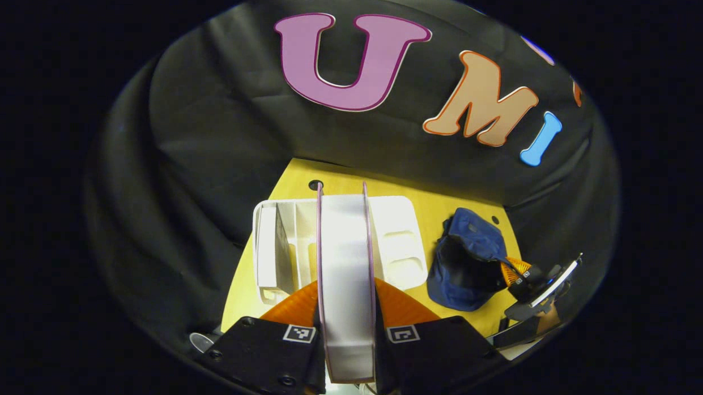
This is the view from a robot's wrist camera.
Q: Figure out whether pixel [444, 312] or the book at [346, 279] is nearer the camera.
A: The closer one is the book at [346, 279].
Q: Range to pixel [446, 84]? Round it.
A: Pixel [446, 84] sits about 28 cm away.
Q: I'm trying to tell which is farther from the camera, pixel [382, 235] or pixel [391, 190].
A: pixel [391, 190]
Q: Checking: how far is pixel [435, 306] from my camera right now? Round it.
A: The camera is 42 cm from pixel [435, 306].
